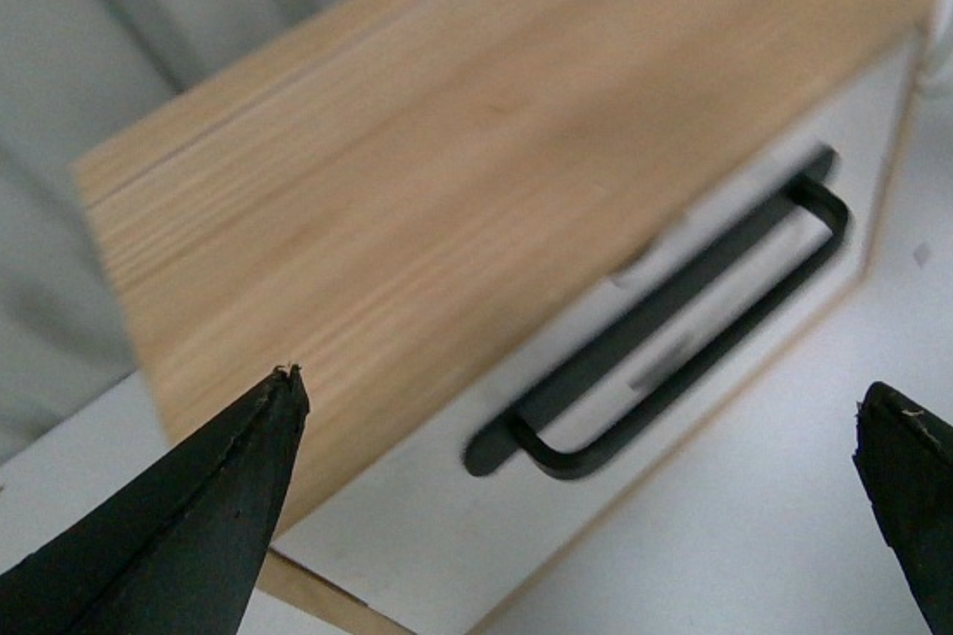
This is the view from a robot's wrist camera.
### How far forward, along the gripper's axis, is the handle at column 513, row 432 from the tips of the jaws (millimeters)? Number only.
100

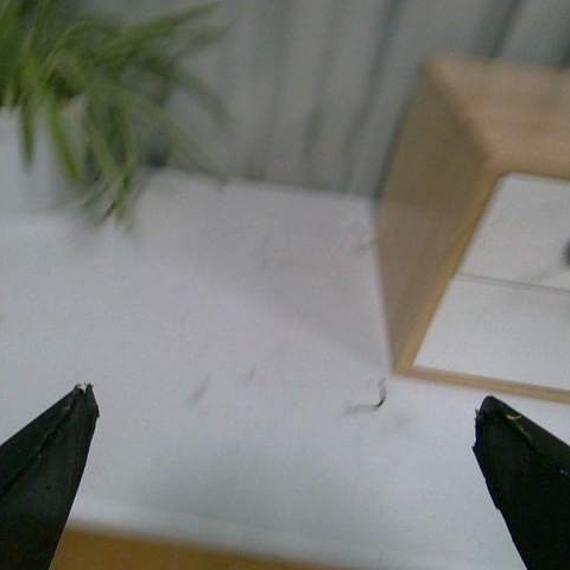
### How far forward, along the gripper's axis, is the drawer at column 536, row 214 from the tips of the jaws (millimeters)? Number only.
206

